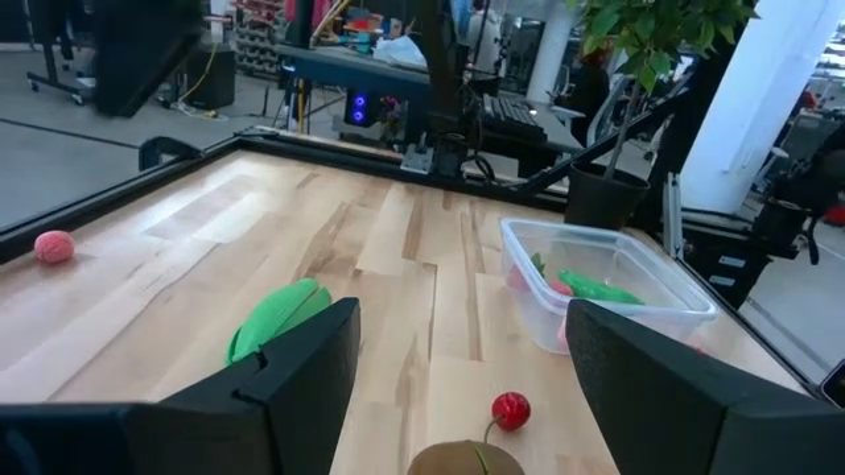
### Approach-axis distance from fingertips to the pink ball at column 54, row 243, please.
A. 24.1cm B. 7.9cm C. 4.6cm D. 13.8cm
A.

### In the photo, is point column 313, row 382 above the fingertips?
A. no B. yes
A.

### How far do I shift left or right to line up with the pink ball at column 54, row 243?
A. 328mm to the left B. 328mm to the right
A.

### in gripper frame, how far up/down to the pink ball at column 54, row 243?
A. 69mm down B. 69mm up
A.

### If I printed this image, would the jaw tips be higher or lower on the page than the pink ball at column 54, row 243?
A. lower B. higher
A.

